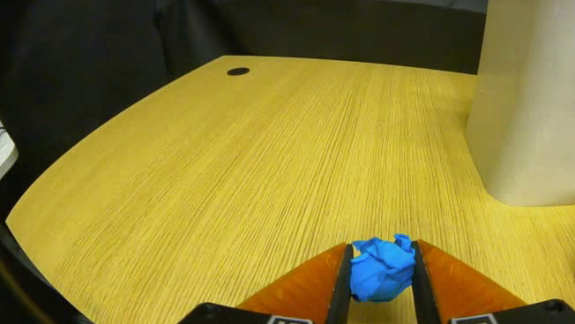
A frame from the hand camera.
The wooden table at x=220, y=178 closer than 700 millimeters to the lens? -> yes
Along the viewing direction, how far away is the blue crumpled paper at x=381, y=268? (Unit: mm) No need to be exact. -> 127 millimeters
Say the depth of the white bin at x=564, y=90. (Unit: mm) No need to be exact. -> 130 millimeters
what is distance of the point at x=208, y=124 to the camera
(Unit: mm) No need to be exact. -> 411 millimeters
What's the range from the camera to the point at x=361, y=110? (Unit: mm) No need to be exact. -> 412 millimeters
